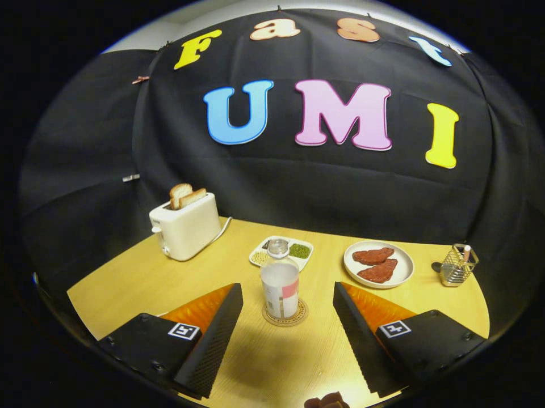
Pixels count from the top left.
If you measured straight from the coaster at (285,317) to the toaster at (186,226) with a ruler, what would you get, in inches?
15.1 inches
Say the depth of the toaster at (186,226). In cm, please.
49.8 centimetres
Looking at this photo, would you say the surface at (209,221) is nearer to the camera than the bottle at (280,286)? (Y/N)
N
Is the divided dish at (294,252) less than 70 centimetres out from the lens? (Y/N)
Y
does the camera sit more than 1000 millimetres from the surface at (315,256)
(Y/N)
N
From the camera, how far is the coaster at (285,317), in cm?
28.3 centimetres
